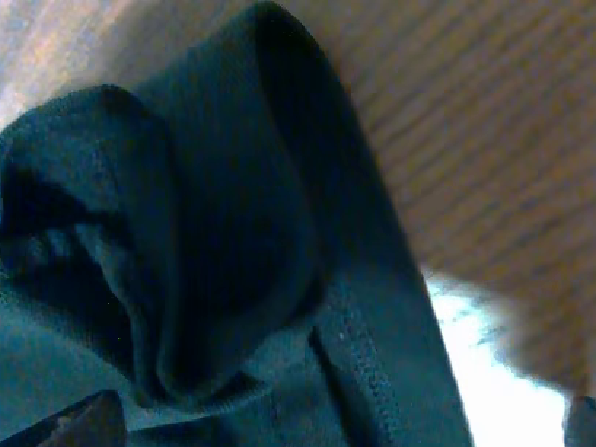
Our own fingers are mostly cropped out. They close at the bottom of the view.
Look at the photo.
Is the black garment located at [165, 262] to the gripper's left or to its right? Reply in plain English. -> In the photo, the black garment located at [165, 262] is found to the left of the gripper.
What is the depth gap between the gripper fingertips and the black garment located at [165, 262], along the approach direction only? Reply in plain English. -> The black garment located at [165, 262] lies ahead of the gripper tips, along the gripper axis, by 3 centimetres.
